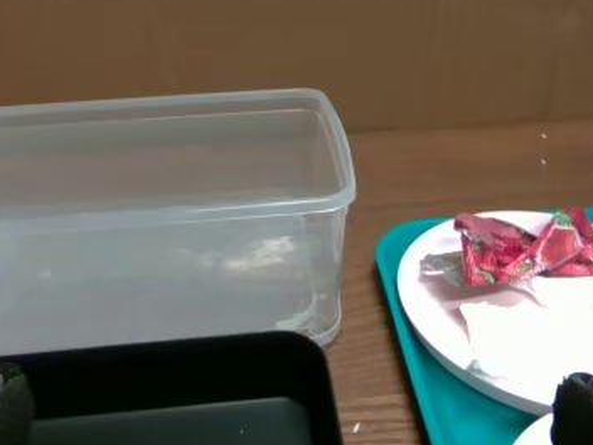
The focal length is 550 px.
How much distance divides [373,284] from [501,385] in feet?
0.41

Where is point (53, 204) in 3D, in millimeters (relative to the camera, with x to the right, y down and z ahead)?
(-208, -15, 466)

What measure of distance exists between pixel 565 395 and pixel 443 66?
539mm

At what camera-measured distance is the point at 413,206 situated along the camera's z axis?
0.48 m

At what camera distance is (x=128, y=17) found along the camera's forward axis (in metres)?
0.54

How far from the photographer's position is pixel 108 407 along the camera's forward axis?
0.30 metres

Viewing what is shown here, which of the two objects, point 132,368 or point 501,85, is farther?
point 501,85

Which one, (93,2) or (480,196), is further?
(93,2)

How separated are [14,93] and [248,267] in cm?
41.0

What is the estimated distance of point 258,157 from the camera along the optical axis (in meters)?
0.46

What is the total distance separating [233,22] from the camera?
54.6 cm

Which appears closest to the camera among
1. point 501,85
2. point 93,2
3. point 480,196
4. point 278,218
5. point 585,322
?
point 278,218

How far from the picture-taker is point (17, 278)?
30.2cm

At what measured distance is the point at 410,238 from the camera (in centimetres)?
41.4

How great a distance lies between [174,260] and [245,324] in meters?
0.06

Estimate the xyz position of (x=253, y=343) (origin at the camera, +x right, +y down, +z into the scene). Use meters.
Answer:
(-0.022, 0.062, 0.287)

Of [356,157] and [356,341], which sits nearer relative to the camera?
[356,341]

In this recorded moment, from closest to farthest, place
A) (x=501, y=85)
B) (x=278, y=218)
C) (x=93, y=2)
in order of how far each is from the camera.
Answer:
(x=278, y=218)
(x=93, y=2)
(x=501, y=85)

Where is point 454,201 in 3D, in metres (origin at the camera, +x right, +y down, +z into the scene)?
(0.138, -0.019, 0.481)

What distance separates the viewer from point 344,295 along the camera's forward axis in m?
0.38

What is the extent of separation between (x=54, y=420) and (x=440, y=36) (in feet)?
1.61

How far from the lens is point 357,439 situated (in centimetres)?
28.4

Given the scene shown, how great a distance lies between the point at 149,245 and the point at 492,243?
0.21 meters
